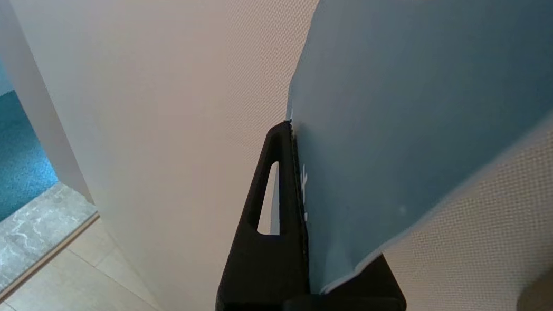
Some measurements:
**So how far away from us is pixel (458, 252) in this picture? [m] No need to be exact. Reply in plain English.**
The picture puts pixel (458, 252) at a depth of 0.15m.

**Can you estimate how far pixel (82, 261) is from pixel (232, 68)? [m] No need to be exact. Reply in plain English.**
Measured point to point, pixel (232, 68) and pixel (82, 261) are 1.08m apart.

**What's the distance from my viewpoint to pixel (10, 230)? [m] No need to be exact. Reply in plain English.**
The camera sees pixel (10, 230) at a depth of 1.06m.

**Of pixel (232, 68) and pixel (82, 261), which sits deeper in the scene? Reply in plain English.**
Comparing how far pixel (232, 68) and pixel (82, 261) are from the camera, the farther is pixel (82, 261).

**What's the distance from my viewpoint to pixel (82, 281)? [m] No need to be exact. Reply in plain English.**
Seen from the camera, pixel (82, 281) lies at a depth of 0.98m.

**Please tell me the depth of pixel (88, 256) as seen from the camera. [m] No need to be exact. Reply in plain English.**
The camera sees pixel (88, 256) at a depth of 1.04m.

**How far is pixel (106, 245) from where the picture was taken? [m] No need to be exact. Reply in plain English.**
From the viewpoint of this photo, pixel (106, 245) is 1.07m away.

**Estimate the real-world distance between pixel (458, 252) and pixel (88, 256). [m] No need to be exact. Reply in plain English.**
distance from pixel (458, 252) to pixel (88, 256) is roughly 1.15m

